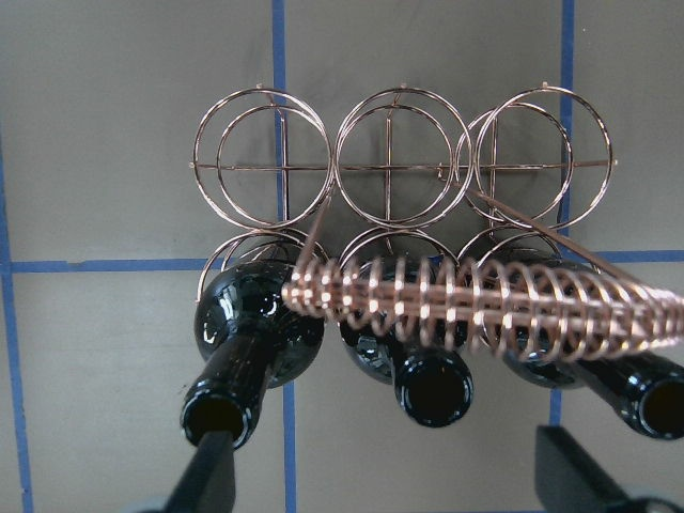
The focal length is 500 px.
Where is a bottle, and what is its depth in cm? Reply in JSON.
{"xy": [260, 362], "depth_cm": 20.6}
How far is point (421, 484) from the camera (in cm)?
45.2
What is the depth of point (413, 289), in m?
0.108
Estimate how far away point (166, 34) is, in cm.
40.5
